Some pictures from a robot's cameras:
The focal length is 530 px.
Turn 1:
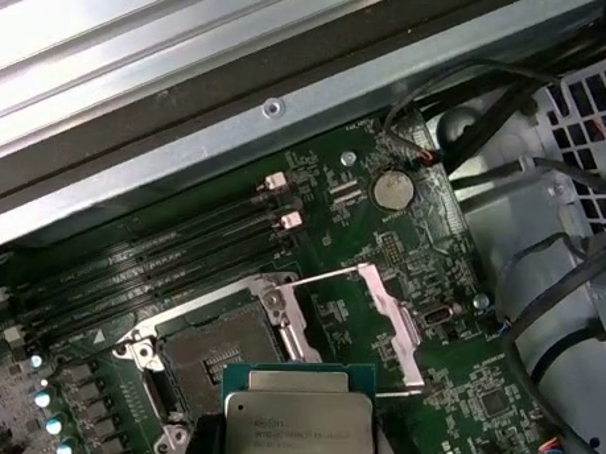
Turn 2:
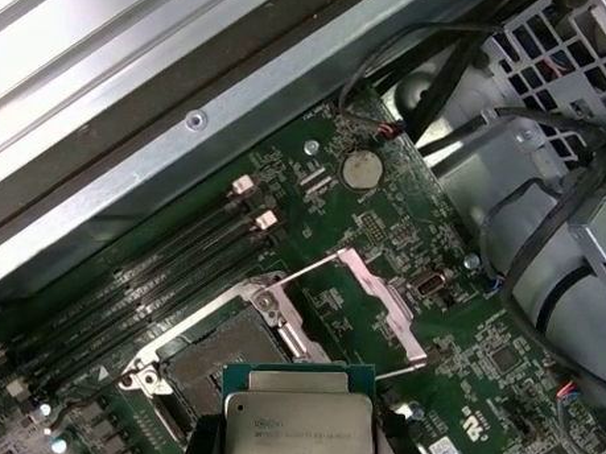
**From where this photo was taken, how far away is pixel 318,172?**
Looking through the camera, pixel 318,172 is about 26.9 centimeters away.

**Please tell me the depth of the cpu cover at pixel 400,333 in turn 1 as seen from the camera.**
The distance from the camera to the cpu cover at pixel 400,333 in turn 1 is 22.5 centimeters.

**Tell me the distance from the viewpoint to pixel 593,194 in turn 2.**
The camera's distance to pixel 593,194 in turn 2 comes out to 20.3 centimeters.

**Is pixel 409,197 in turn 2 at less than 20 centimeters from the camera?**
no

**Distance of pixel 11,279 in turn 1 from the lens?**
Looking through the camera, pixel 11,279 in turn 1 is about 25.7 centimeters away.

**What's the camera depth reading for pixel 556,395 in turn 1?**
Measured from the camera, pixel 556,395 in turn 1 is 29.7 centimeters away.

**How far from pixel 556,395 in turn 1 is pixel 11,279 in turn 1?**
A straight line from pixel 11,279 in turn 1 to pixel 556,395 in turn 1 would be 29.7 centimeters long.

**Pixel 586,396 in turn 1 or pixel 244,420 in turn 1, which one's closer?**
Pixel 244,420 in turn 1 and pixel 586,396 in turn 1 differ in depth, and the closer of them is pixel 244,420 in turn 1.

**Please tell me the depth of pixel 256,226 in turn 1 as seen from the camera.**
Seen from the camera, pixel 256,226 in turn 1 lies at a depth of 26.5 centimeters.

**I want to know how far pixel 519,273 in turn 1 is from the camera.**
The camera depth at pixel 519,273 in turn 1 is 29.3 centimeters.

